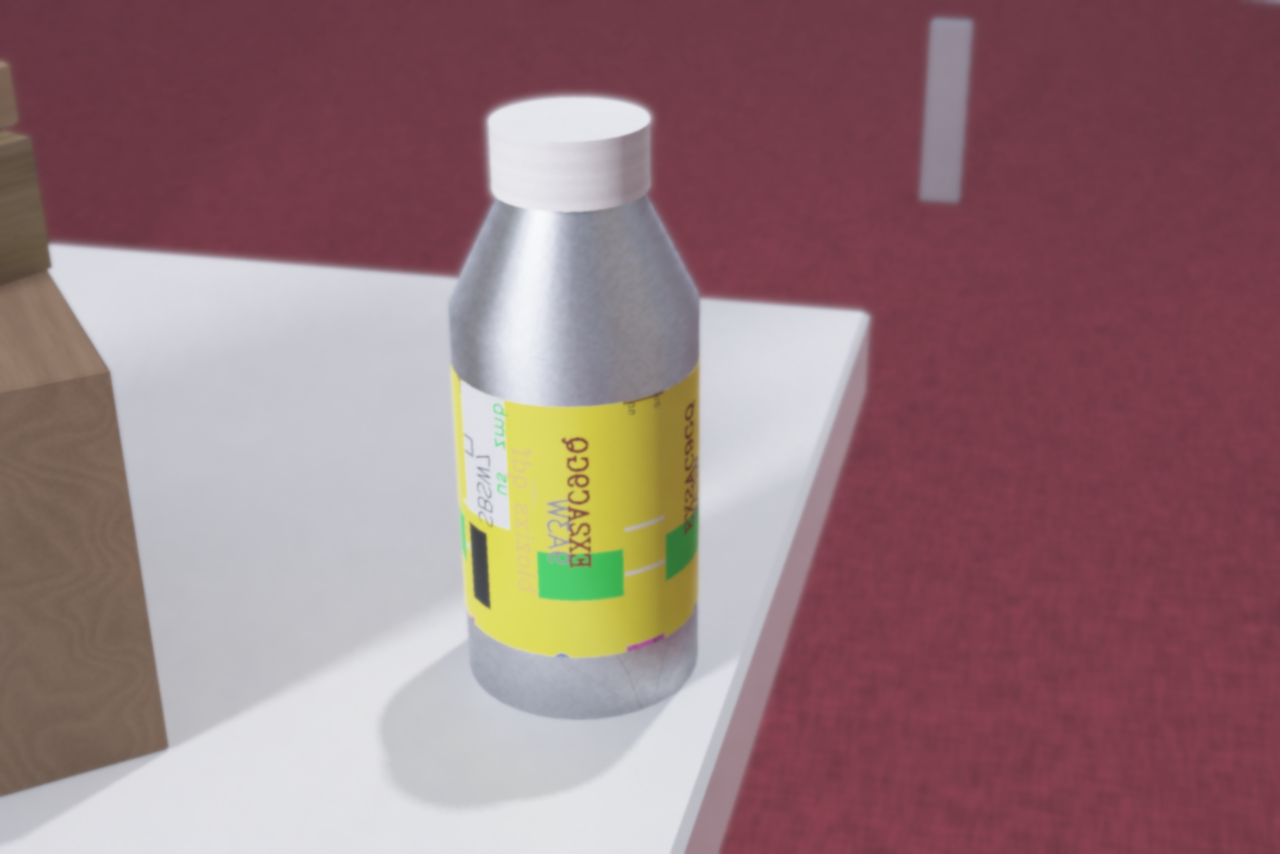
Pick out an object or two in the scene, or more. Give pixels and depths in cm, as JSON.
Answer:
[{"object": "bottle", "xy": [577, 420], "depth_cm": 32.0}]

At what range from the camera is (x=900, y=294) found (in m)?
2.651

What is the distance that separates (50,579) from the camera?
31.5cm

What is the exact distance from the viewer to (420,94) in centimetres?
373.7

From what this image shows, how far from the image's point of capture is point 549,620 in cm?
33.9

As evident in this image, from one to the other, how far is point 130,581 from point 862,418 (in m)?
1.971

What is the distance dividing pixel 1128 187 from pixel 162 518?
2902 mm

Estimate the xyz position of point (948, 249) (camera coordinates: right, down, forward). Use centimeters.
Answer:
(50.5, -29.0, 283.0)

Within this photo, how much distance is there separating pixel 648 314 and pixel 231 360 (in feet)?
0.761

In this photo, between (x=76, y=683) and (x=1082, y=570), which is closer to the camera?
(x=76, y=683)

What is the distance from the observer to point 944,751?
5.275ft

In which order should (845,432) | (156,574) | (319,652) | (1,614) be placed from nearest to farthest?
(1,614)
(319,652)
(156,574)
(845,432)

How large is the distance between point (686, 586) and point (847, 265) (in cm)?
245.6

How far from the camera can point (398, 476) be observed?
0.446 m

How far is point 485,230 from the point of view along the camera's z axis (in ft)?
1.066

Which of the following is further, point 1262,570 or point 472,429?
point 1262,570

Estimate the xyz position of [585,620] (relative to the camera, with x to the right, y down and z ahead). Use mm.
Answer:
(-11, 38, 339)

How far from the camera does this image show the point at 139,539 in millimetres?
417
